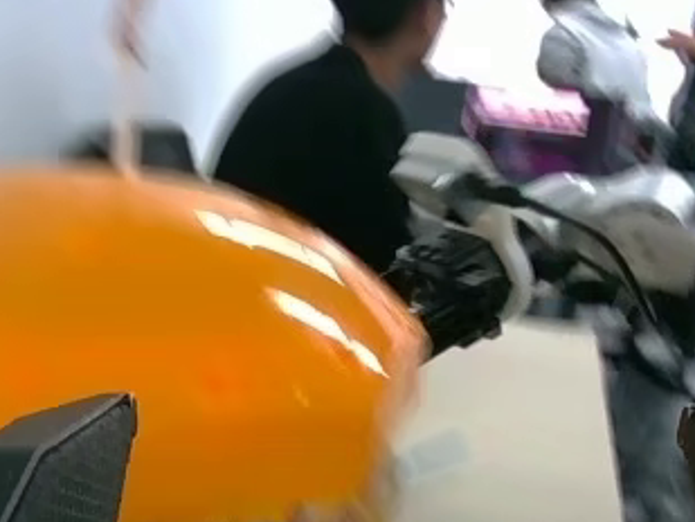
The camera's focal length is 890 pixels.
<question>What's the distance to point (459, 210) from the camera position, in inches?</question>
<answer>17.6in.</answer>
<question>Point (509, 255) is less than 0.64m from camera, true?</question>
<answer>Yes.</answer>
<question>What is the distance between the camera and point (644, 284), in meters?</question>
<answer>0.454m.</answer>
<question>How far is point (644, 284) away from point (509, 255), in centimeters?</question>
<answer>7.5cm.</answer>
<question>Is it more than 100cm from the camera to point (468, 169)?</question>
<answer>No.</answer>
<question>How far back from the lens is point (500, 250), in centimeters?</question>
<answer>44.2cm.</answer>
